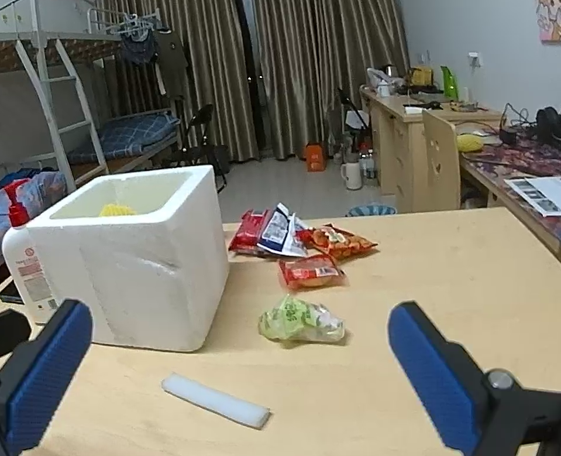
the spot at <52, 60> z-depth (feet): 7
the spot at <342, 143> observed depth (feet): 11
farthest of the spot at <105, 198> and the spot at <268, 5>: spot at <268, 5>
